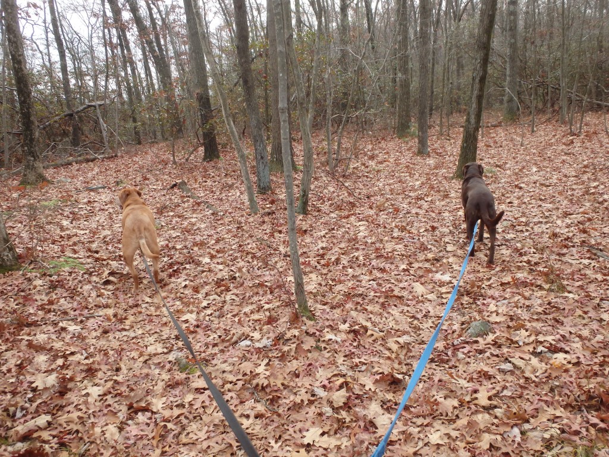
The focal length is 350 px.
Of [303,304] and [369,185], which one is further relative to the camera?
[369,185]

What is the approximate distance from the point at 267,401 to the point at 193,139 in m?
16.6

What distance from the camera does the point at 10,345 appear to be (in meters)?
4.09

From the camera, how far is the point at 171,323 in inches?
196

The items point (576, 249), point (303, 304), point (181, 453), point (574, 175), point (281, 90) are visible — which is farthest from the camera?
point (574, 175)

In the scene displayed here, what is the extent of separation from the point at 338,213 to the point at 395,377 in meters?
5.84

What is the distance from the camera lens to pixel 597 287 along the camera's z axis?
4.77 metres

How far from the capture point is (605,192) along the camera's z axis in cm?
809

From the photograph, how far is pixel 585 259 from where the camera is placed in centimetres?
553

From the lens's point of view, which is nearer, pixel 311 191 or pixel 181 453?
pixel 181 453

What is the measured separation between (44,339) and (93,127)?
20026 millimetres

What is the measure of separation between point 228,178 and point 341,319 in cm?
923

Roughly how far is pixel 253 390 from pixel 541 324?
3504mm

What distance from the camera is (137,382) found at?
378 centimetres

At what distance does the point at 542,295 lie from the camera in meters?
4.81

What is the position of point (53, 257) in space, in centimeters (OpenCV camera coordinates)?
(-466, 55, 648)

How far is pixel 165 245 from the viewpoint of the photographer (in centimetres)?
768

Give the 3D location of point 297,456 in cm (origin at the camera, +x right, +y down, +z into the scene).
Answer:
(-6, 193, 296)

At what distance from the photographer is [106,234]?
8133 millimetres

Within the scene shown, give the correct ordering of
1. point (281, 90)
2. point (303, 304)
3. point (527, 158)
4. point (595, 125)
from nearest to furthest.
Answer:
point (281, 90) → point (303, 304) → point (527, 158) → point (595, 125)

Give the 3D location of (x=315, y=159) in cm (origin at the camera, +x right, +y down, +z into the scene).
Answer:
(47, -291, 1477)

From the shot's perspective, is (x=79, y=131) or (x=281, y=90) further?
(x=79, y=131)

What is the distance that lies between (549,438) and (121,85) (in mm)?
29125
